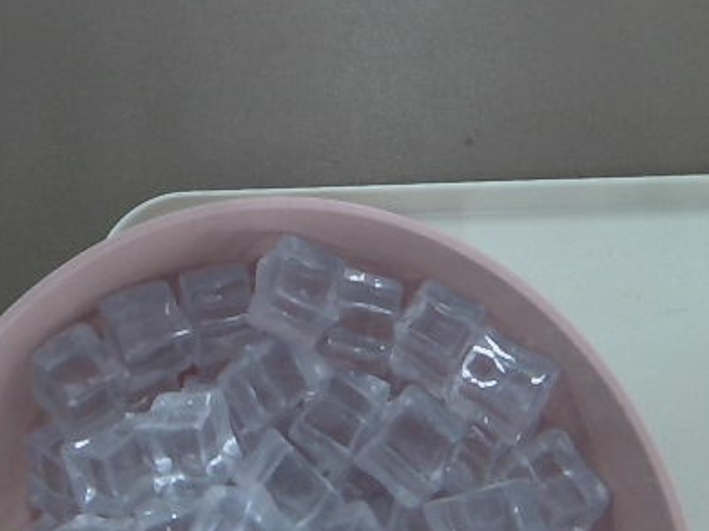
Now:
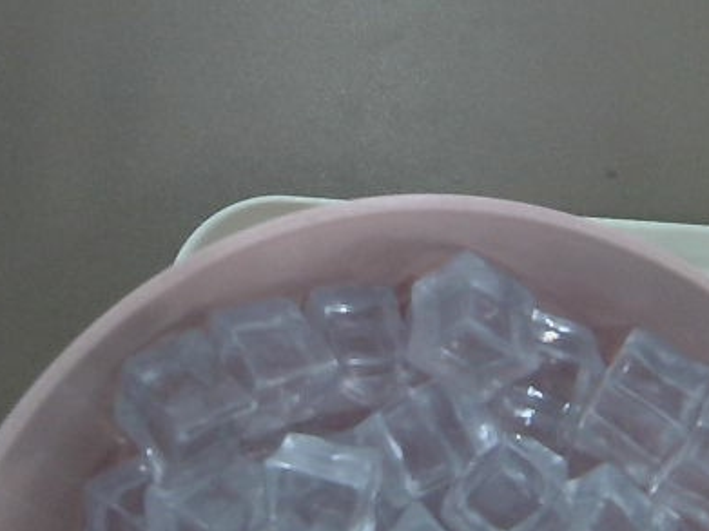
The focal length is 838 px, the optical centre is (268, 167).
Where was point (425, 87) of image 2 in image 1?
[309, 84]
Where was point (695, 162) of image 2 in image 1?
[544, 124]
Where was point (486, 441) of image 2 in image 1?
[320, 375]
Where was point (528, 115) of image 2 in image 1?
[399, 98]
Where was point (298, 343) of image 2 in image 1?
[169, 317]
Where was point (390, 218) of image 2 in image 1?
[223, 217]
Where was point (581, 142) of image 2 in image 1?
[445, 117]
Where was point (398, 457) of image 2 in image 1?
[253, 395]
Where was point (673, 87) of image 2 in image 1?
[526, 60]
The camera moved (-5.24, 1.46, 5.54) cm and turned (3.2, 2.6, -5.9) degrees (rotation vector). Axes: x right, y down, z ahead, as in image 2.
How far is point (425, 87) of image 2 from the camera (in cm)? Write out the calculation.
In image 1: (309, 84)
Lens distortion: small
Without the rotation = (309, 84) rotated by (-3.2, -2.6, 5.9) degrees = (277, 134)
Disparity in x = 277 - 425 = -148 px
Pixels from centre = 277 - 268 = 9 px
Depth = (focal length × move right - pixels from centre × move ahead) / disparity = (838 × (-5.24) - 9 × 5.54) / (-148) = (-4391.12 - 49.86) / (-148) = -4440.98 / (-148) = 30.0 cm
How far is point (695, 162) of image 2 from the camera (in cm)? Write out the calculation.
In image 1: (544, 124)
Lens distortion: small
Without the rotation = (544, 124) rotated by (-3.2, -2.6, 5.9) degrees = (503, 197)
Disparity in x = 503 - 695 = -192 px
Pixels from centre = 503 - 268 = 235 px
Depth = (focal length × move right - pixels from centre × move ahead) / disparity = (838 × (-5.24) - 235 × 5.54) / (-192) = (-4391.12 - 1301.9) / (-192) = -5693.02 / (-192) = 29.7 cm
